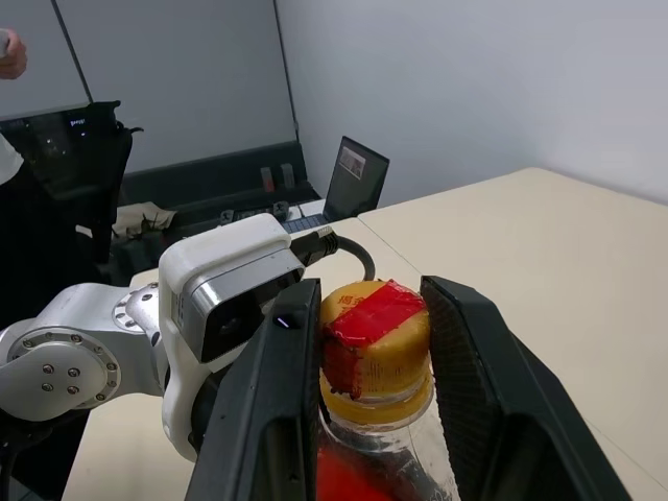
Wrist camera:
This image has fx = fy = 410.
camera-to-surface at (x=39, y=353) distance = 21 cm
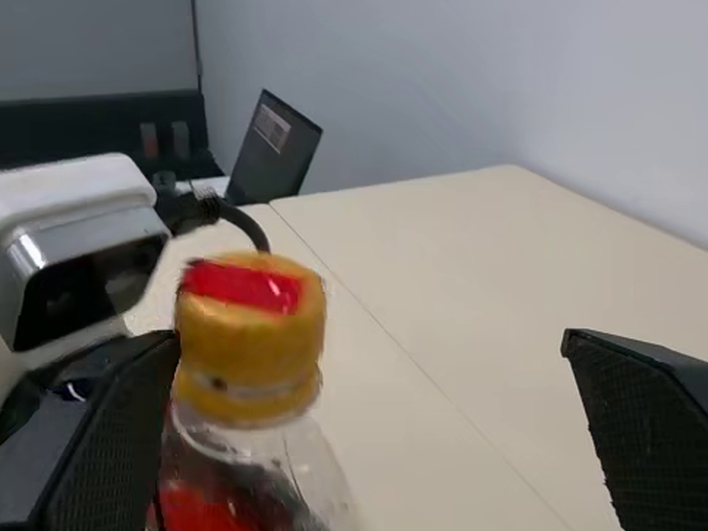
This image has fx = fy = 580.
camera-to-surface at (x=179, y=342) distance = 10 cm
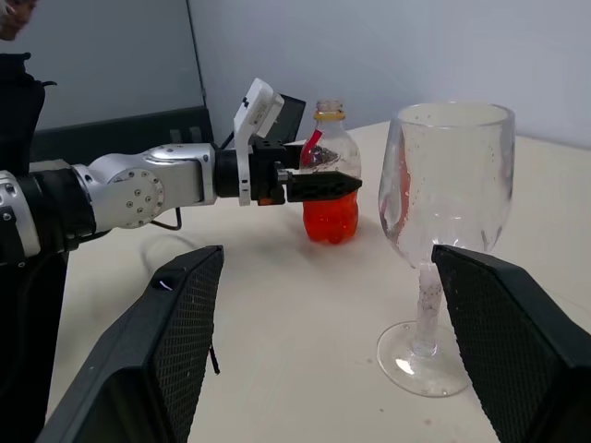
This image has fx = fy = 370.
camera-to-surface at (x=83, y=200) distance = 29 cm
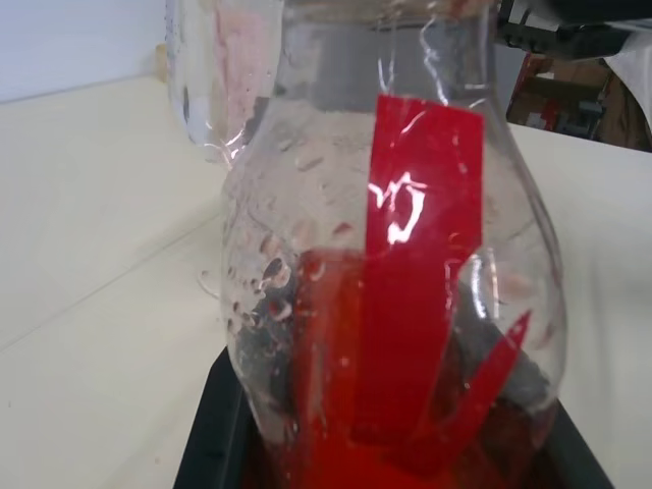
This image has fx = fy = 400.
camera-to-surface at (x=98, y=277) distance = 28 cm
